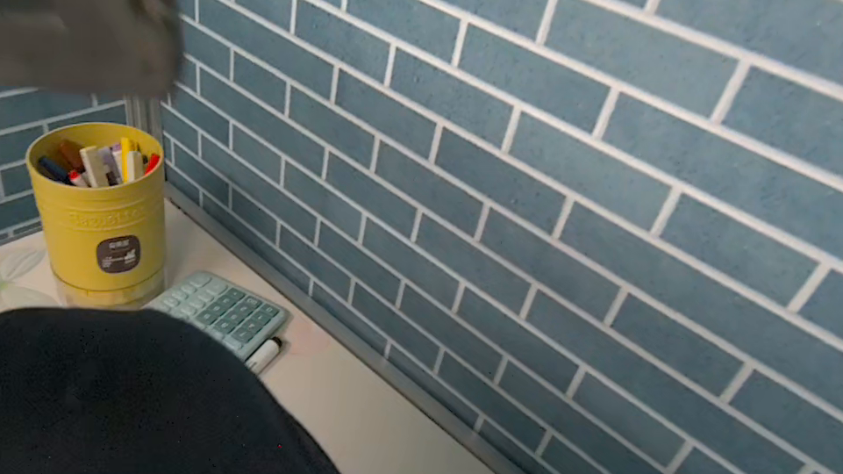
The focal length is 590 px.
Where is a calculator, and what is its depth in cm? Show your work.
Position in the image: (205, 300)
Endpoints: (172, 286), (271, 338)
Span in the image = √((271 - 172)² + (338 - 286)²) = 112 px
Real span ≈ 12.7 cm
Depth = focal length × real span / span in the image = 590 × 12.7 / 112 = 66.9 cm
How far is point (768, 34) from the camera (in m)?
0.336
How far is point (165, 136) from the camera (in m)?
0.805
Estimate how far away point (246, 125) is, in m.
0.687
